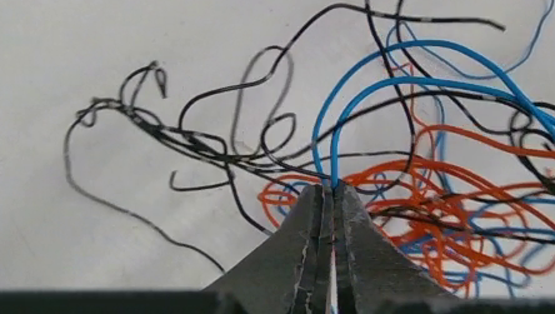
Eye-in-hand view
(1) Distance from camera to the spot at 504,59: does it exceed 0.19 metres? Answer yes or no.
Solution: yes
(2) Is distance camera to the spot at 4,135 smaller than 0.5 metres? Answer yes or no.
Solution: yes
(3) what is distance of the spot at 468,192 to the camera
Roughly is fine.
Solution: It's about 0.36 metres away.
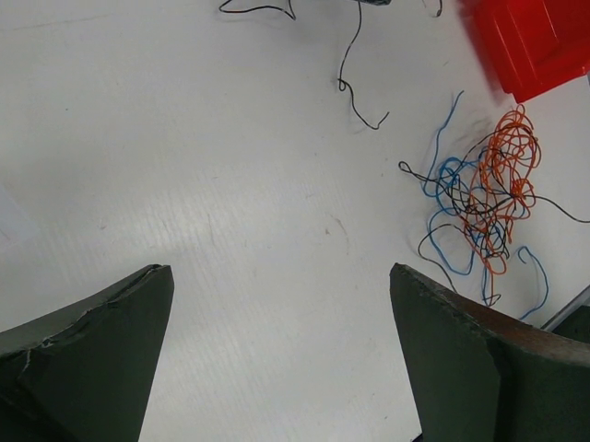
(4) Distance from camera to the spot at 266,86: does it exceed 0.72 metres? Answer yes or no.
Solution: no
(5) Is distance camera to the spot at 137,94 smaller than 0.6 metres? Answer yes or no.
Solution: yes
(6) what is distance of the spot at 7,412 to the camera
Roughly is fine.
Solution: It's about 0.06 metres away.
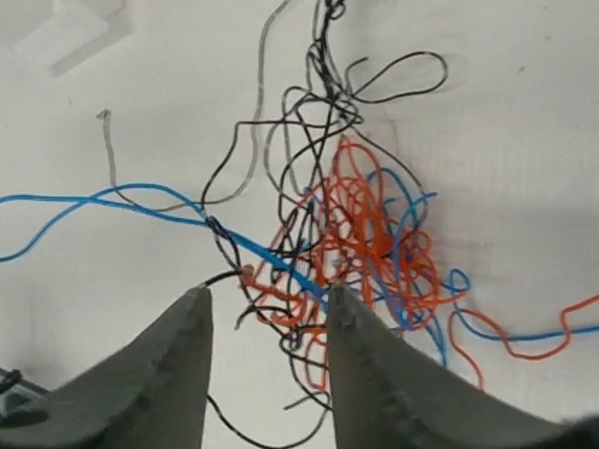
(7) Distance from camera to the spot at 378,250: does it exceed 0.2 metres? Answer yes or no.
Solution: yes
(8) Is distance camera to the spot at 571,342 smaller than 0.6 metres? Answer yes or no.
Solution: yes
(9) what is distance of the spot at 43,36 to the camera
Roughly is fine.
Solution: It's about 0.47 metres away.
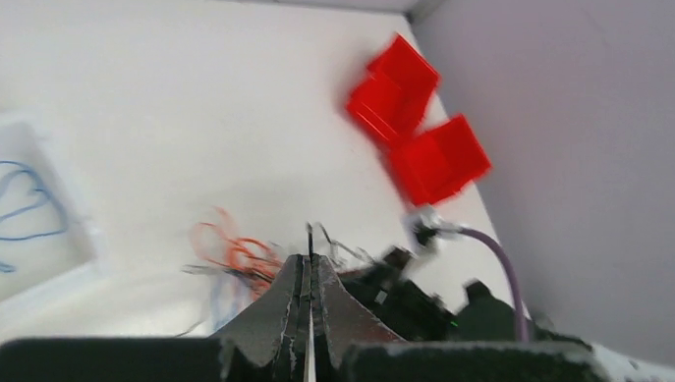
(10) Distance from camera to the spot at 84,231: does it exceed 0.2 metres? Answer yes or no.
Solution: yes
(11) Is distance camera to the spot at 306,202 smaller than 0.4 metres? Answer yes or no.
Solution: no
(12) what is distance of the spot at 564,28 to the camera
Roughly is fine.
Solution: It's about 0.77 metres away.
